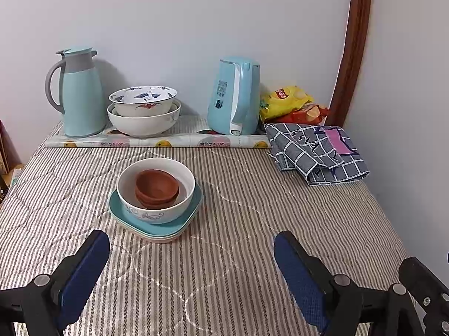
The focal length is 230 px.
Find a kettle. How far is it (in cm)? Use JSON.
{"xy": [229, 88], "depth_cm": 54.1}
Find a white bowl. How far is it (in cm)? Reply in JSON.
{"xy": [126, 182], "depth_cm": 36.3}
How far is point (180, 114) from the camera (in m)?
0.723
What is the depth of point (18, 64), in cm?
53.2
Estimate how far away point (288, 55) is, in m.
0.621
